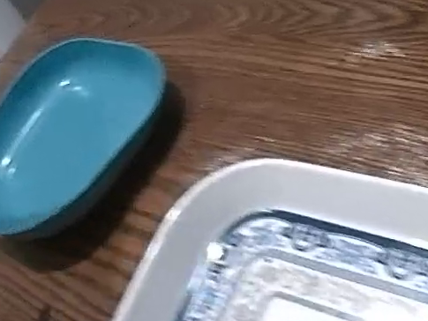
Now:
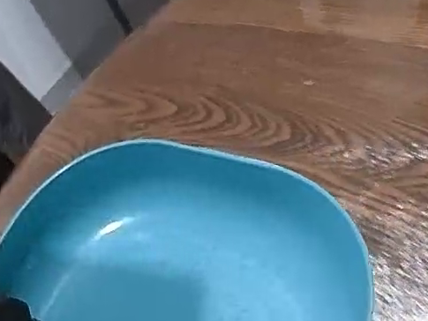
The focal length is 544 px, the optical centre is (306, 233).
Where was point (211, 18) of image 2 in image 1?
out of view
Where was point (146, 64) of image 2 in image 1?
out of view
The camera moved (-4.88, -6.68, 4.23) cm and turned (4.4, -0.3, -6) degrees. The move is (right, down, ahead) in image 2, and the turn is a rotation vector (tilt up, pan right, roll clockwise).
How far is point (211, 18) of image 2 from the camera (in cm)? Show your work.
Same point in image 1: out of view, so can't triangulate
Depth by eye ≈ 38.3 cm
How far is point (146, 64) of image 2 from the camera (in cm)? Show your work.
Same point in image 1: out of view, so can't triangulate
Depth by eye ≈ 36.9 cm
